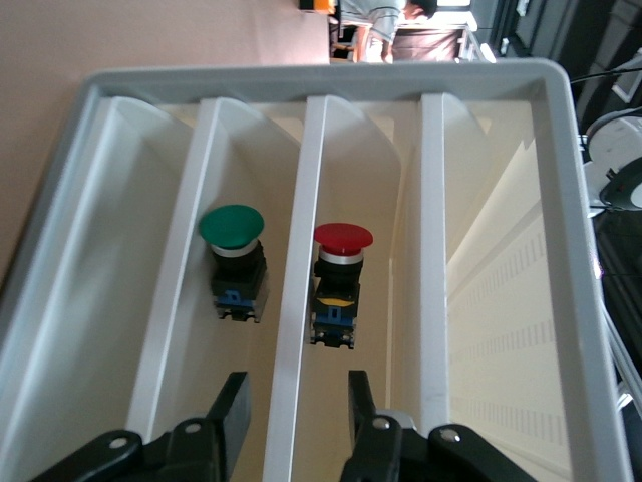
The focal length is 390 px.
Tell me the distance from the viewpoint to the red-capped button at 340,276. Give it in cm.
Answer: About 24.3 centimetres.
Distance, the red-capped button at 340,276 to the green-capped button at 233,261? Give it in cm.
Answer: About 6.7 centimetres.
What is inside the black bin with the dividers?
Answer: The bin is white or light grey, not black; it holds two push buttons.
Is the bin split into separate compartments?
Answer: Yes, by upright dividers.
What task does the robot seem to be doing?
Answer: It seems to be sorting or picking push buttons in a divided bin.
